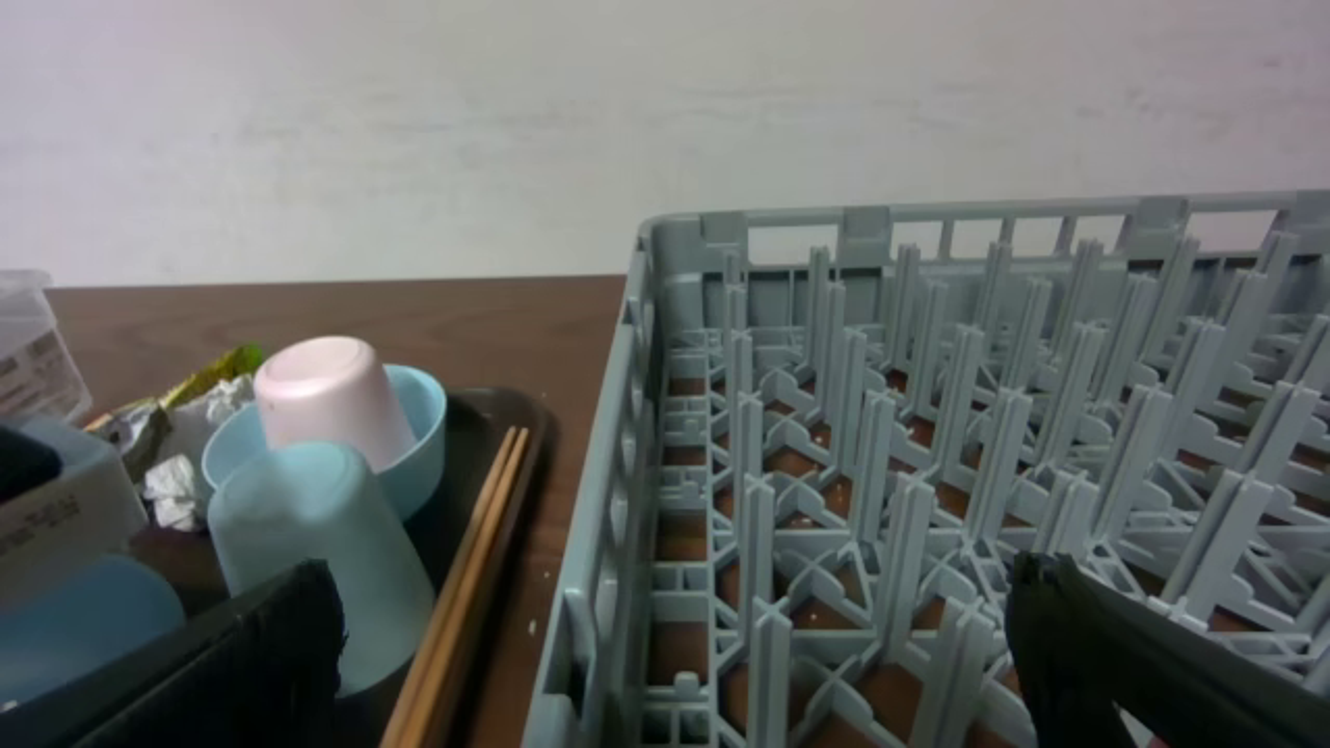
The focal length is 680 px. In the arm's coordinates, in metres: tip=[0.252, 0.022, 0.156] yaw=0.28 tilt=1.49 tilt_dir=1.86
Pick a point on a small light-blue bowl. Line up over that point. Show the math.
Small light-blue bowl: at (418, 445)
Going straight down, the gripper lands: below the picture
Gap right in the picture ≈ -0.132 m
Gap up in the picture ≈ 0.213 m
Picture right, in the arm's axes = (cos(yaw), sin(yaw)) = (cos(0.28), sin(0.28)) = (0.961, 0.276)
Picture up, in the arm's axes = (-sin(yaw), cos(yaw)) = (-0.276, 0.961)
Move = gap right × picture right + gap up × picture up = -0.132 × (0.961, 0.276) + 0.213 × (-0.276, 0.961) = (-0.186, 0.168) m
Target = tip + move = (0.252, 0.022) + (-0.186, 0.168) = (0.066, 0.190) m
Length of the move = √((-0.186)² + 0.168²) = 0.251 m
Lined up before the move (within 0.02 m)? 0.251 ≥ 0.02, so no
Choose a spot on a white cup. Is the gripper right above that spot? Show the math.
White cup: at (335, 395)
Going straight down, the gripper lands: below the picture
Gap right in the picture ≈ -0.157 m
Gap up in the picture ≈ 0.199 m
Picture right, in the arm's axes = (cos(yaw), sin(yaw)) = (cos(0.28), sin(0.28)) = (0.961, 0.276)
Picture up, in the arm's axes = (-sin(yaw), cos(yaw)) = (-0.276, 0.961)
Move = gap right × picture right + gap up × picture up = -0.157 × (0.961, 0.276) + 0.199 × (-0.276, 0.961) = (-0.206, 0.148) m
Target = tip + move = (0.252, 0.022) + (-0.206, 0.148) = (0.046, 0.170) m
Length of the move = √((-0.206)² + 0.148²) = 0.254 m
Lined up (within 0.02 m)? 0.254 ≥ 0.02, so no
